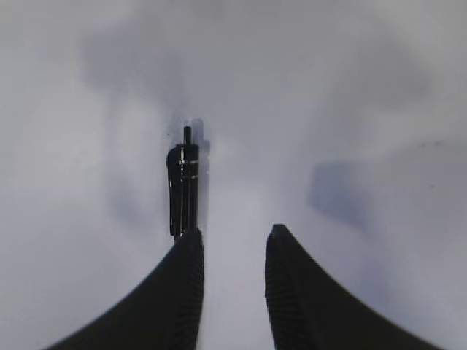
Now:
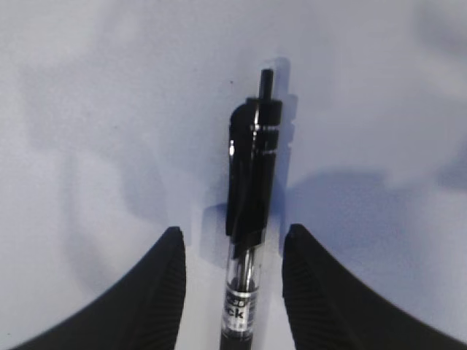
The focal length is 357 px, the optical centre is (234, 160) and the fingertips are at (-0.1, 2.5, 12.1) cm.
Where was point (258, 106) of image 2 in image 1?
[182, 149]
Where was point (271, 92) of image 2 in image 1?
[190, 140]
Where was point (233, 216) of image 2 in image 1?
[172, 220]
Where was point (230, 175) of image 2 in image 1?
[170, 193]
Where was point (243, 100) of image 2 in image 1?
[174, 146]
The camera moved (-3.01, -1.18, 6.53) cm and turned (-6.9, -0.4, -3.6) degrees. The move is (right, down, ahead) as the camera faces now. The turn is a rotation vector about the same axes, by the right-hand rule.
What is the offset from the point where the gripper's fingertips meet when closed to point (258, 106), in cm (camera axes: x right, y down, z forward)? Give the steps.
Match in image 1: (182, 149)
Lens distortion: small
Without the rotation = (182, 149) rotated by (6.9, 0.4, 3.6) degrees = (186, 102)
Disparity in x = 186 − 258 = -72 px
Pixels from centre = 186 − 234 = -48 px
Depth = (focal length × move right − pixels from centre × move ahead) ÷ disparity = (357 × (-3.01) − (-48) × 6.53) ÷ (-72) = (-1074.57 − (-313.44)) ÷ (-72) = -761.13 ÷ (-72) = 10.6 cm
Right of the camera = (x − centre x) × depth ÷ focal length = (258 − 234) × 10.6 ÷ 357 = 0.7 cm
Down from the camera = (y − centre y) × depth ÷ focal length = (106 − 160) × 10.6 ÷ 357 = -1.6 cm
Offset = (right, down, depth) − fingertips = (0.7, -1.6, 10.6) − (-0.1, 2.5, 12.1) = (0.8, -4.1, -1.5) cm
Between the fingers? no
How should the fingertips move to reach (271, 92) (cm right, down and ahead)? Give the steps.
Match in image 1: (190, 140)
Lens distortion: small
Without the rotation = (190, 140) rotated by (6.9, 0.4, 3.6) degrees = (195, 94)
Disparity in x = 195 − 271 = -76 px
Pixels from centre = 195 − 234 = -39 px
Depth = (focal length × move right − pixels from centre × move ahead) ÷ disparity = (357 × (-3.01) − (-39) × 6.53) ÷ (-76) = (-1074.57 − (-254.67)) ÷ (-76) = -819.9 ÷ (-76) = 10.8 cm
Right of the camera = (x − centre x) × depth ÷ focal length = (271 − 234) × 10.8 ÷ 357 = 1.1 cm
Down from the camera = (y − centre y) × depth ÷ focal length = (92 − 160) × 10.8 ÷ 357 = -2.1 cm
Offset = (right, down, depth) − fingertips = (1.1, -2.1, 10.8) − (-0.1, 2.5, 12.1) = (1.2, -4.6, -1.3) cm
Between the fingers? no
